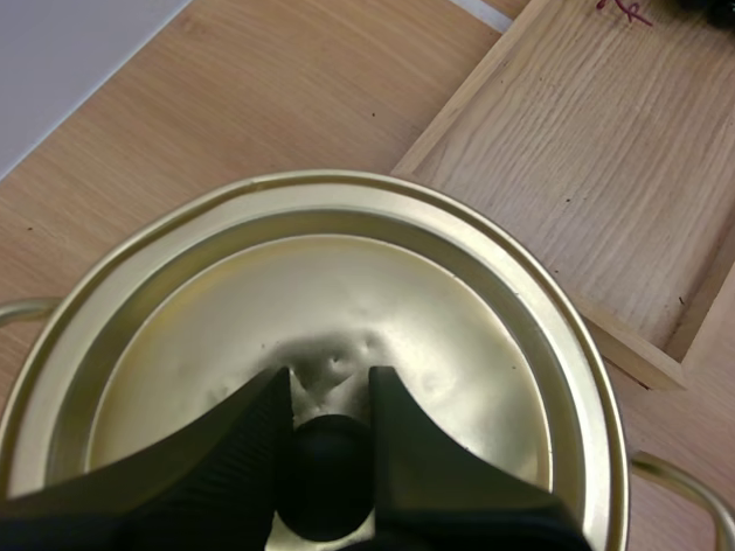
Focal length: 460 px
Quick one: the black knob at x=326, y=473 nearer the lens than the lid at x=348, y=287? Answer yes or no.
yes
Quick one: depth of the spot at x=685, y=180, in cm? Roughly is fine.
It's roughly 23 cm from the lens.
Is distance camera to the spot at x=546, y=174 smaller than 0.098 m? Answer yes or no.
no
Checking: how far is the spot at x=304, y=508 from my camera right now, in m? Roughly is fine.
That's 0.11 m.
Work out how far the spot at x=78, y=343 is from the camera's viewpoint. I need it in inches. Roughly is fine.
Around 5 in.
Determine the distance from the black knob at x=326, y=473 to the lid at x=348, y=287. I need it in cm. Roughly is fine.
5 cm or so.
